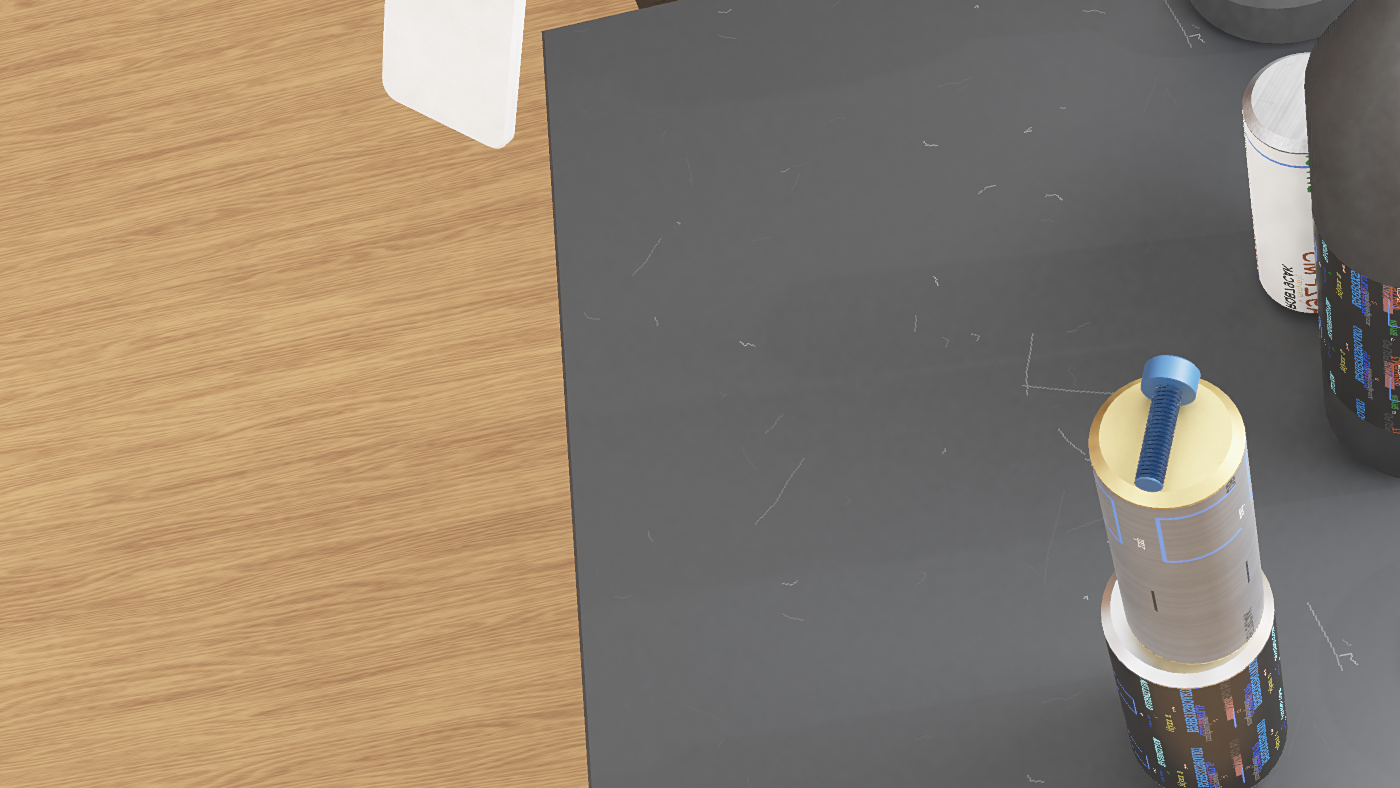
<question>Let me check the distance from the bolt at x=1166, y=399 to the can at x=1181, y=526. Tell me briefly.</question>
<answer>About 0.045 m.</answer>
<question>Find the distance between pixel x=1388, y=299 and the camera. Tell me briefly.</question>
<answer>It's about 0.994 m away.</answer>
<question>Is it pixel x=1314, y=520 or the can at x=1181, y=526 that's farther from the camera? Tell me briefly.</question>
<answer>Pixel x=1314, y=520 is the farther one.</answer>
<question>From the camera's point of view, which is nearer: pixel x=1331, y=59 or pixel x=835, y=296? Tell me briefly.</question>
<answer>pixel x=1331, y=59</answer>
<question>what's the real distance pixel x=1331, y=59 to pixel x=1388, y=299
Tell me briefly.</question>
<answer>My estimate is 0.114 m.</answer>
